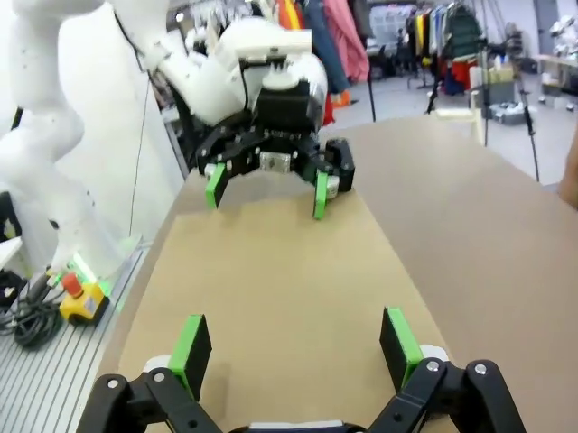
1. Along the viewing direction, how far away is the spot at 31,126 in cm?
about 48.9 cm
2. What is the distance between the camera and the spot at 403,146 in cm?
about 59.0 cm
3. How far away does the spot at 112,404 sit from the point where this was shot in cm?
about 8.5 cm
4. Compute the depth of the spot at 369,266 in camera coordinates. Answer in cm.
about 21.3 cm
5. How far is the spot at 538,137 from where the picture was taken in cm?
about 231.1 cm
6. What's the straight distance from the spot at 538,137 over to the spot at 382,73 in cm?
about 452.5 cm
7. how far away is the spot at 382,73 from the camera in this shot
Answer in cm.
about 616.9 cm
